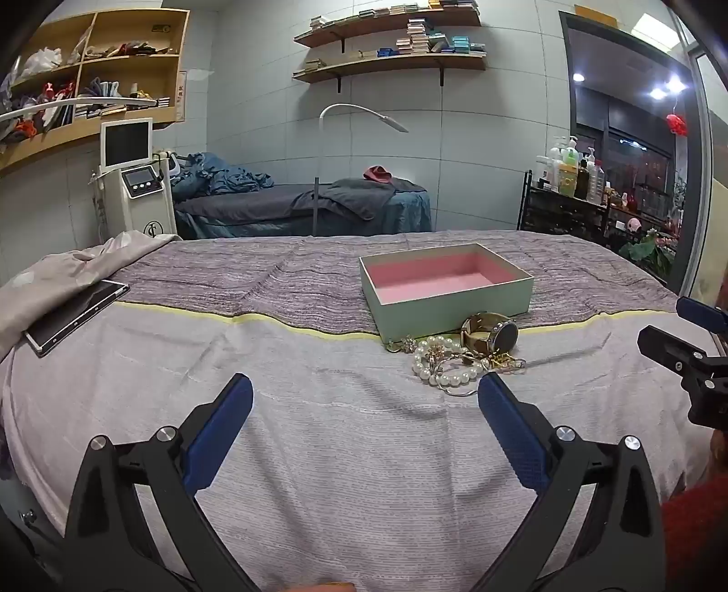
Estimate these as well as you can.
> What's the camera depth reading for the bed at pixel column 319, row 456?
about 17.0 cm
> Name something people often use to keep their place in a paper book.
A bookmark
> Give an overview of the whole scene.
A pale green open box with a pink interior sits beside a watch and a pile of jewelry, including a string of pearl-like beads. A dark tablet-like device lies to the left, partly under cloth, and black gripper jaws with blue pads reach in from the bottom. Behind are a machine with a screen, a bed with rumpled blue covers, wall shelves and a rack of bottles.
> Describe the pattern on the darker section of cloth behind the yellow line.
It has a streaky, wood-grain-like pattern in greyish purple and darker tones.
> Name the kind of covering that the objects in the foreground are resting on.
A fabric cover
